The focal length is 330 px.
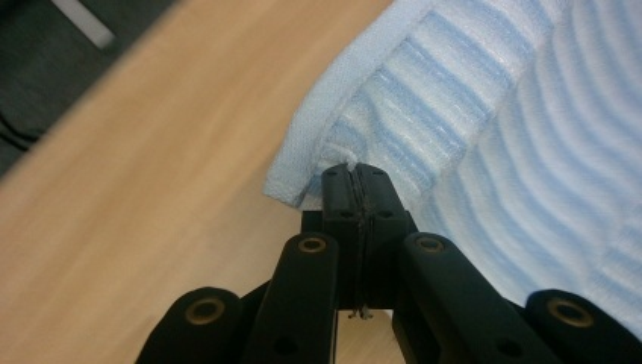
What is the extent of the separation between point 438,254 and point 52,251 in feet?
1.016

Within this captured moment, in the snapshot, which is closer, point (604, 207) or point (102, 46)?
point (604, 207)

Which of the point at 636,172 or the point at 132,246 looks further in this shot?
the point at 132,246

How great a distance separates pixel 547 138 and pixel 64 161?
1.242 ft

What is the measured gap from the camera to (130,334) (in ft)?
0.781

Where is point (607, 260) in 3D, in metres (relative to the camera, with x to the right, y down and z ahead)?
(0.177, 0.048, 0.202)

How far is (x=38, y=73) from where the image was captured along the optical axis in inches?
39.94

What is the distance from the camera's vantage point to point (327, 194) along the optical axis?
0.096 metres

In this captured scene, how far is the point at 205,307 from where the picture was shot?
0.060m

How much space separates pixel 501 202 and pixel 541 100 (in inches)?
3.13

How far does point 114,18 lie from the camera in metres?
1.033

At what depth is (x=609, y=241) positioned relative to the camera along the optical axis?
20.3 centimetres

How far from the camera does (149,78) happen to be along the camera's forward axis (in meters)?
0.290

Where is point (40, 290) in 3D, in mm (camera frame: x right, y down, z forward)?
(-221, 85, 256)

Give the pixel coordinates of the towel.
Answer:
(424, 128)

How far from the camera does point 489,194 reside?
22.0 centimetres

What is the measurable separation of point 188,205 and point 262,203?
60 millimetres

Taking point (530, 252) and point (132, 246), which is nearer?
point (530, 252)
